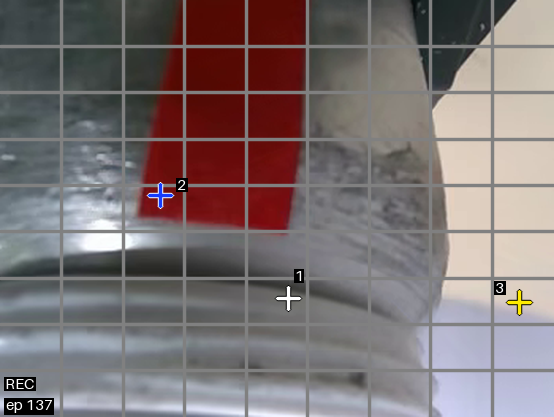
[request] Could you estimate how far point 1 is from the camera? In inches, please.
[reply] 2.2
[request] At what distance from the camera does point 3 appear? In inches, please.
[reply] 30.3
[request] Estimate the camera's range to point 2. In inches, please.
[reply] 2.2
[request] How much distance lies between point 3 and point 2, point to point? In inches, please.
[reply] 30.9
